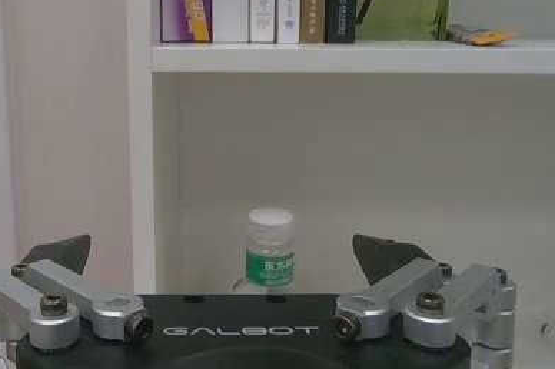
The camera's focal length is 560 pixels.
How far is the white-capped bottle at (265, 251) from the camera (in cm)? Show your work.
Actual size ~ 4.0 cm
Opposite edges: (246, 251), (293, 251)
Apparent size = 293 - 246 = 47 px
Depth = focal length * actual size / apparent size = 560 * 4.0 / 47 = 47.7 cm
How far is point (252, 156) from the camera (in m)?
0.676
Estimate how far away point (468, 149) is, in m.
0.660
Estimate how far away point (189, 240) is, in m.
0.700
